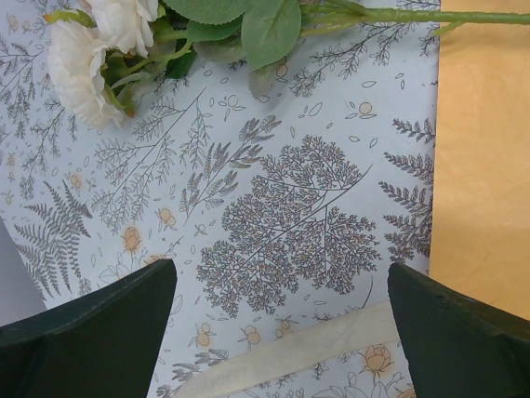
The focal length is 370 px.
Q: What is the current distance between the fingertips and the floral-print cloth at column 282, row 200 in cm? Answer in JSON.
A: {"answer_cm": 11.0}
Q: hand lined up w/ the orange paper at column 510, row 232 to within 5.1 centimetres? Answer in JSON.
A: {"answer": false}
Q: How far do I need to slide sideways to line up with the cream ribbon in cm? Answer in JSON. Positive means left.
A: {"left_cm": -5.4}
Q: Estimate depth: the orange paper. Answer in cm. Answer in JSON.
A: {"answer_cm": 19.5}
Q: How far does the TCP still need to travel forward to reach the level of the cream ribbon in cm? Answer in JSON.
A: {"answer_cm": 2.1}
